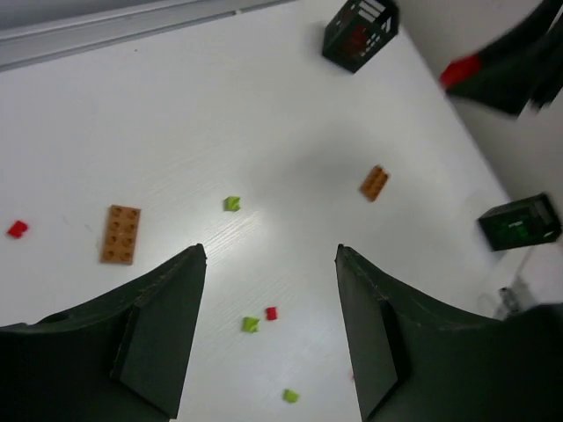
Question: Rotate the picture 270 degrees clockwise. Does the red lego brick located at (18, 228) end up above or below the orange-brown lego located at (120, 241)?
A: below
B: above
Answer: A

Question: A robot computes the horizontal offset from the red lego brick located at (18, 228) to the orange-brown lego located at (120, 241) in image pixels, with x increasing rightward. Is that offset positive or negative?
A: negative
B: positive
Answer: B

